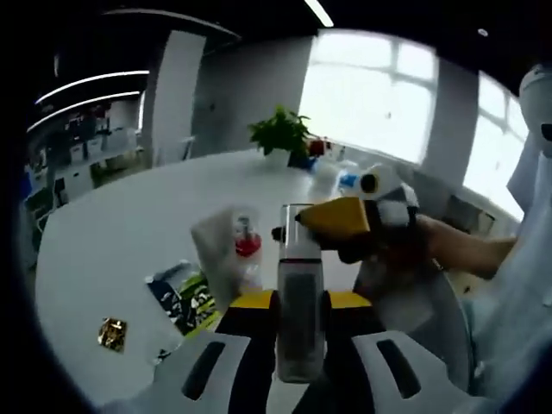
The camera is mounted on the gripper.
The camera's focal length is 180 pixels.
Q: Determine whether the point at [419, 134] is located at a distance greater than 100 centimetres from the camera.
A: yes
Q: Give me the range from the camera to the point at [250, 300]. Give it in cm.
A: 9.3 centimetres
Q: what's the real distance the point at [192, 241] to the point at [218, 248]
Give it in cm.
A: 27.3 centimetres
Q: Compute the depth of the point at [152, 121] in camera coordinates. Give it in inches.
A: 65.4 inches
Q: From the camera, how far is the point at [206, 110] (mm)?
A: 2568 millimetres
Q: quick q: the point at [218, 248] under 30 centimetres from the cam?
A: yes
